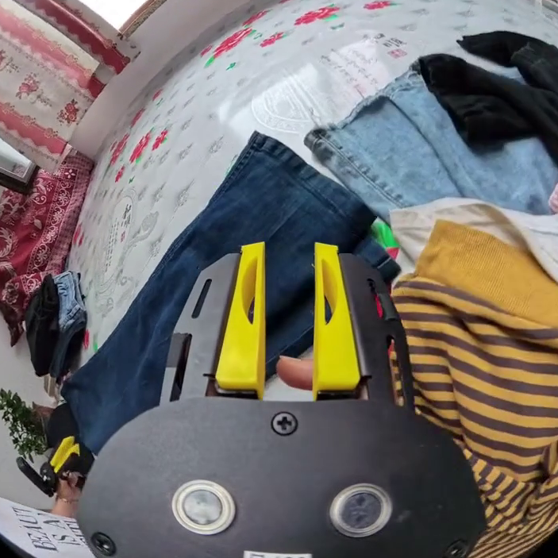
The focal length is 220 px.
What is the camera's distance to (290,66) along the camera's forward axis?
0.333 m

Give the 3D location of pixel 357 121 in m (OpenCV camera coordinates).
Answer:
(0.108, -0.207, 0.238)

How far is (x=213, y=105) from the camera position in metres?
0.435

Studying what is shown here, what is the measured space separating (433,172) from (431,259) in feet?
0.350

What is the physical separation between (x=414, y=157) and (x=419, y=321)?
179 millimetres

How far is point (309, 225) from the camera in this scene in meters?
0.238

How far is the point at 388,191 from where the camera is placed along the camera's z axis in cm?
20.8

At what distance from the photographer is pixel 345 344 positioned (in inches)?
2.83

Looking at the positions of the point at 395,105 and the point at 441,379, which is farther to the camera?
the point at 395,105

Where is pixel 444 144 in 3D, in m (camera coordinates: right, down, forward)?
(0.186, -0.142, 0.176)

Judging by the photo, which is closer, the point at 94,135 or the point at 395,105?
the point at 395,105

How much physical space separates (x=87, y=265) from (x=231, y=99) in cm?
82.8

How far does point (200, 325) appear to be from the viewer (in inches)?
3.08

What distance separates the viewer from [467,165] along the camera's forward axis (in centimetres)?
16.4

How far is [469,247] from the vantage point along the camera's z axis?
0.454ft

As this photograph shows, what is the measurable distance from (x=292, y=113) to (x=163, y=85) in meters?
1.043

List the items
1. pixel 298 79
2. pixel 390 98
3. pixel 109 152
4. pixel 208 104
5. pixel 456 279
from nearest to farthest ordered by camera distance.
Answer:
1. pixel 456 279
2. pixel 390 98
3. pixel 298 79
4. pixel 208 104
5. pixel 109 152

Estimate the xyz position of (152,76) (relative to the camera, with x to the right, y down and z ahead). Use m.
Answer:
(-0.762, -1.162, 0.818)

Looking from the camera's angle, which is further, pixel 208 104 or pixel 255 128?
pixel 208 104

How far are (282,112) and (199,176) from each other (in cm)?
19.9

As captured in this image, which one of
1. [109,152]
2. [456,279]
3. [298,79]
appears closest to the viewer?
[456,279]

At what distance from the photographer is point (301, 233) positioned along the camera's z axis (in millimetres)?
242

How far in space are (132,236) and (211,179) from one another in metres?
0.296
